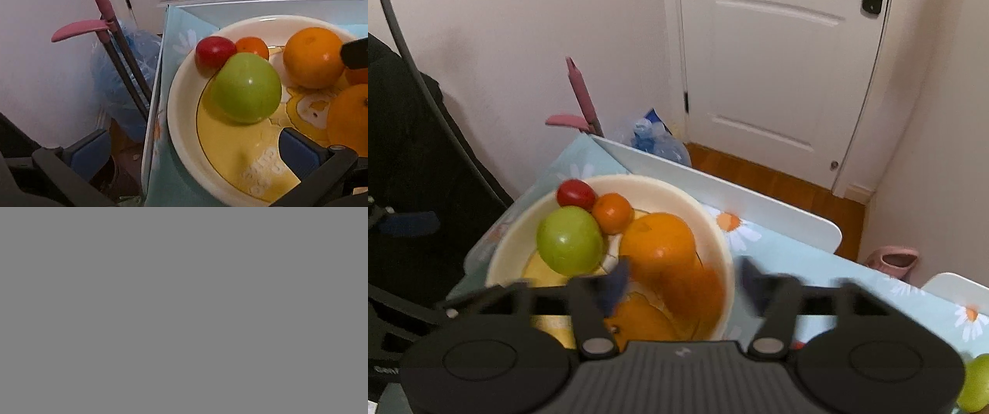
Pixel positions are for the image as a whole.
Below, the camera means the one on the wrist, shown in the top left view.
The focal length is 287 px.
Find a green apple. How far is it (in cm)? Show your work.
Location: (245, 87)
Opposite edges: (226, 118), (268, 62)
Size in pixels = sqrt((268 - 226)**2 + (118 - 62)**2) = 70 px
True size ~ 5.5 cm
Distance from the camera = focal length * true size / size in pixels = 287 * 5.5 / 70 = 22.6 cm
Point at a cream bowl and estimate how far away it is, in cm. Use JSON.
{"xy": [181, 108], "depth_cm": 23.3}
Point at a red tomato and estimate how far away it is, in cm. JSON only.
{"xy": [214, 51], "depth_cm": 24.5}
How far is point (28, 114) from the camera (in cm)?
68.5
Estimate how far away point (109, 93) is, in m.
0.914
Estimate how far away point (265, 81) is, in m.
0.215
